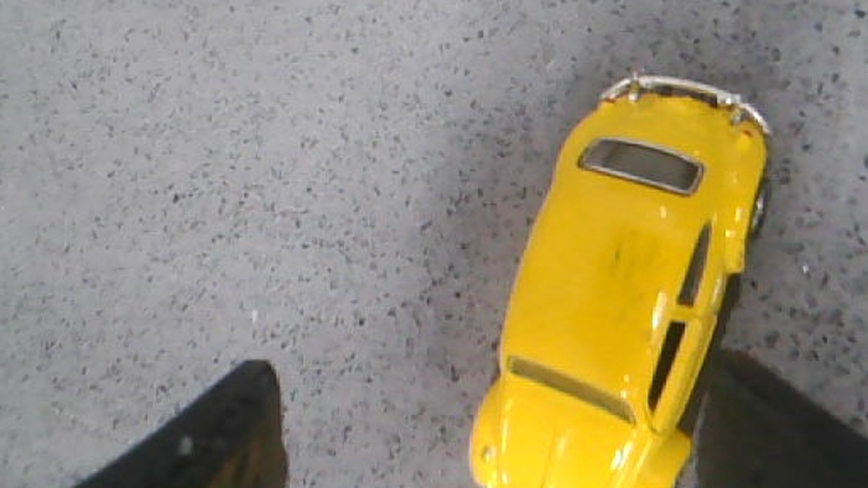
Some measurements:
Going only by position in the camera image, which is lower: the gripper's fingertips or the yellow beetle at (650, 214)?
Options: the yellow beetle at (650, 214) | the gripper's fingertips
the gripper's fingertips

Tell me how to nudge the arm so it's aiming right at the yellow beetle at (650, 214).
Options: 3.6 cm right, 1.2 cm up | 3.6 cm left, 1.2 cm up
3.6 cm right, 1.2 cm up

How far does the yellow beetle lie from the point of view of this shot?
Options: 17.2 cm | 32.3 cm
17.2 cm

